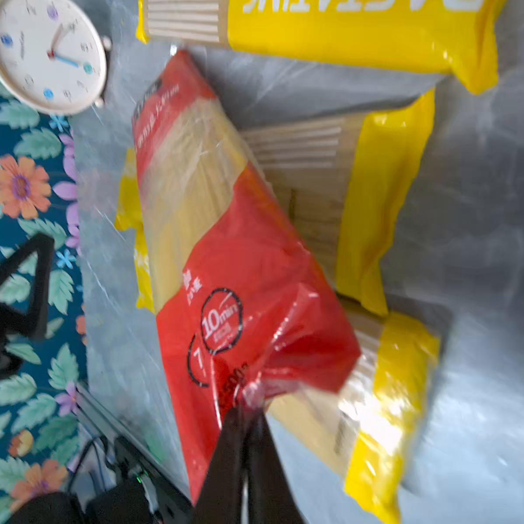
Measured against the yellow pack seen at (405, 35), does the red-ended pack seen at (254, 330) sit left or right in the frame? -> Left.
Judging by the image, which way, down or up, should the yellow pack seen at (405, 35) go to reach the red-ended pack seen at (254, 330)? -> Down.
